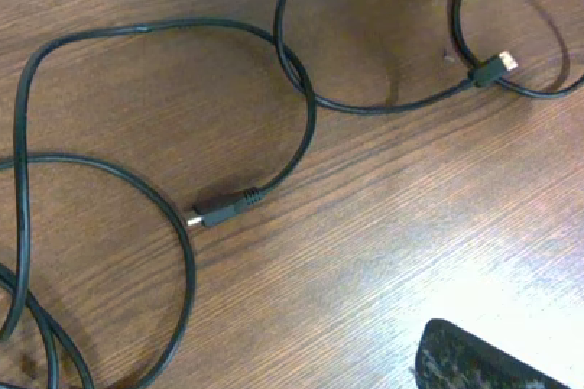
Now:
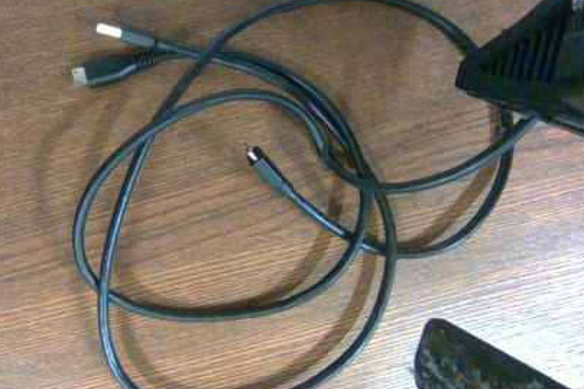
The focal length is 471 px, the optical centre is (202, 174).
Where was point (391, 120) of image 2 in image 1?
[79, 269]
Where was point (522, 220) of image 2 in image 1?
[220, 330]
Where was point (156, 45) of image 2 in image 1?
out of view
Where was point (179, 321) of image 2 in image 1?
out of view
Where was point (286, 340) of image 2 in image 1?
out of view
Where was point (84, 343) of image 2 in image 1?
out of view
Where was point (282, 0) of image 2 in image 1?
out of view
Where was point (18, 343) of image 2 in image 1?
out of view
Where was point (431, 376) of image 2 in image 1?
on the gripper
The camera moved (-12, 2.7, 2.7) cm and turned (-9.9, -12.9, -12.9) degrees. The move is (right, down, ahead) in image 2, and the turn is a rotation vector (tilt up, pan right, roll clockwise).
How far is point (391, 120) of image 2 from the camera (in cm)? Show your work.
Match in image 1: (79, 269)
Lens distortion: small
Without the rotation = (79, 269) rotated by (9.9, 12.9, 12.9) degrees = (180, 168)
Shift in x = 180 - 391 = -211 px
Pixels from centre = 180 - 202 = -22 px
Depth = (focal length * move right - pixels from centre * move ahead) / shift = (471 * (-12) - (-22) * 2.7) / (-211) = (-5652 - (-59.4)) / (-211) = -5592.6 / (-211) = 26.5 cm
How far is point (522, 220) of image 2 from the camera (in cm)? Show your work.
Match in image 1: (220, 330)
Lens distortion: small
Without the rotation = (220, 330) rotated by (9.9, 12.9, 12.9) degrees = (299, 259)
Shift in x = 299 - 522 = -223 px
Pixels from centre = 299 - 202 = 97 px
Depth = (focal length * move right - pixels from centre * move ahead) / shift = (471 * (-12) - 97 * 2.7) / (-223) = (-5652 - 261.9) / (-223) = -5913.9 / (-223) = 26.5 cm
